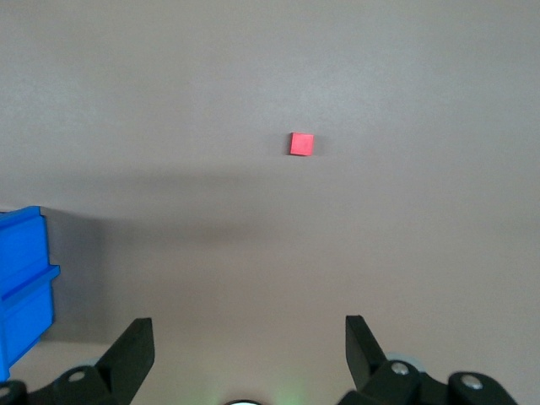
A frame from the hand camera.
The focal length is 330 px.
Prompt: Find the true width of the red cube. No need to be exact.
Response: 4 cm

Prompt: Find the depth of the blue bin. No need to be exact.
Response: 54 cm

